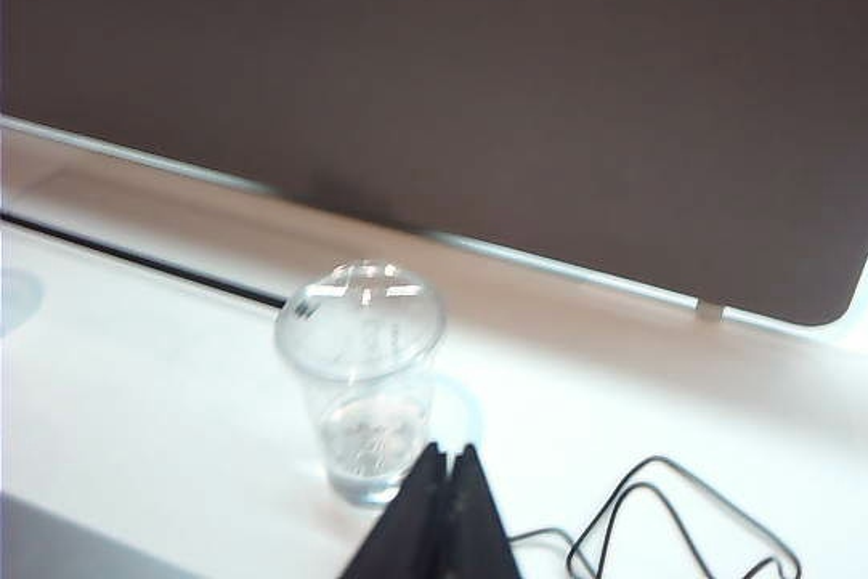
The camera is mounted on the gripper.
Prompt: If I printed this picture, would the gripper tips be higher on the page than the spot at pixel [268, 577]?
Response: Yes.

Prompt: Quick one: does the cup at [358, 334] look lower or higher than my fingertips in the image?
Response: Higher.

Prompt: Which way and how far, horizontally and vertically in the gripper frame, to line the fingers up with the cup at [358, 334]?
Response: 8.9 cm to the left, 20.2 cm down.

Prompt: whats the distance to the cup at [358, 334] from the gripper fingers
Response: 33.0 cm.

